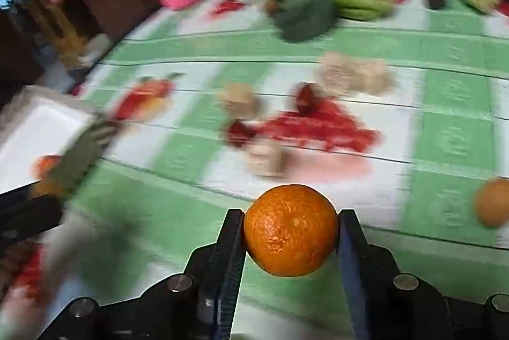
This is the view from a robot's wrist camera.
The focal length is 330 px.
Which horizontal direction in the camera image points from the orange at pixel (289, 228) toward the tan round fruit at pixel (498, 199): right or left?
Right
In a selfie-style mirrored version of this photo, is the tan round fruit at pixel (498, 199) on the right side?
No
